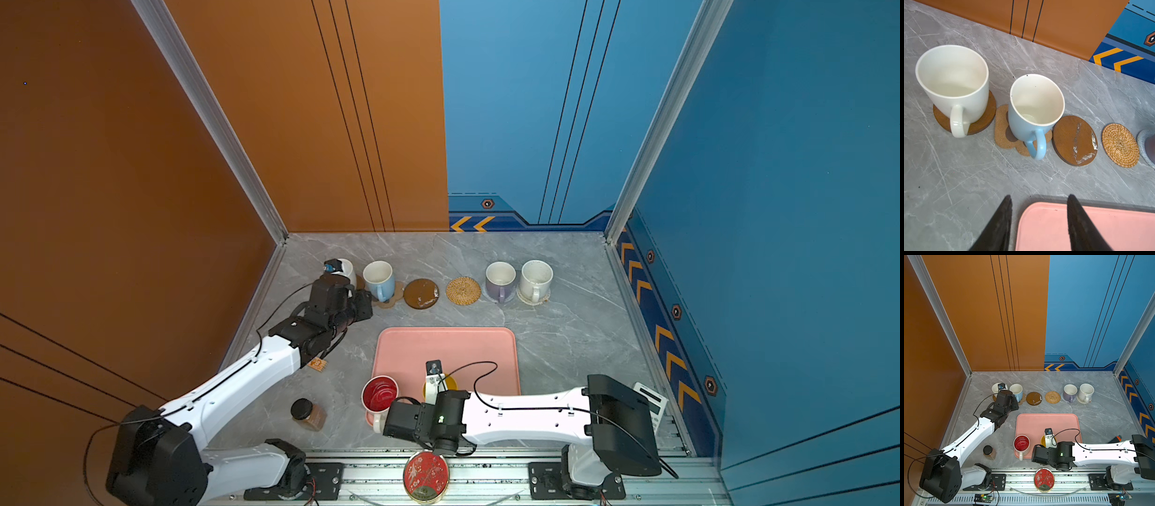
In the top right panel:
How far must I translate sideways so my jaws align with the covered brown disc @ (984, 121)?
Left by 4.1 inches
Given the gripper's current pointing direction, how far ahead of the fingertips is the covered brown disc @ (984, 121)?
7.2 inches
